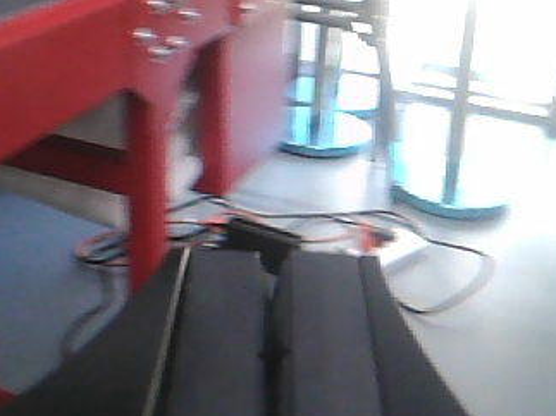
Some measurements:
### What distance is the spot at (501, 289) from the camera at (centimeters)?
The camera is 184.5 cm from the spot at (501, 289).

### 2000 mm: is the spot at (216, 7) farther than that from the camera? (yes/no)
no

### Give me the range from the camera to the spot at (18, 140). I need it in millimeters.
It's about 660 mm away.

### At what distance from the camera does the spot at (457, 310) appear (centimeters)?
Close to 176.6 cm.

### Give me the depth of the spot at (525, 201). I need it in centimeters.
About 221.8 cm from the camera.

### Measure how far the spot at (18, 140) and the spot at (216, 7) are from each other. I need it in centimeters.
About 29.0 cm.

